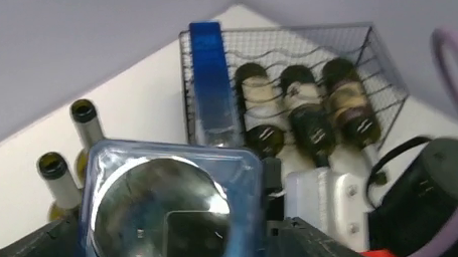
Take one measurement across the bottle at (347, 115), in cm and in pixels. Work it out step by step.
Real size: about 6.8 cm
Edge pixels: (334, 121), (370, 106)
Size in pixels = sqrt((370 - 334)^2 + (121 - 106)^2) = 39 px
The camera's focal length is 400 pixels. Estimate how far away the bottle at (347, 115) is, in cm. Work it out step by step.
Depth = focal length * real size / size in pixels = 400 * 6.8 / 39 = 69.7 cm
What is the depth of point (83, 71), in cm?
83.3
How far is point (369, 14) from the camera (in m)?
0.833
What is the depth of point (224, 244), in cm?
13.8
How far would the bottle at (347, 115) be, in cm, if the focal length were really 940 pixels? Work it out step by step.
Depth = focal length * real size / size in pixels = 940 * 6.8 / 39 = 163.9 cm
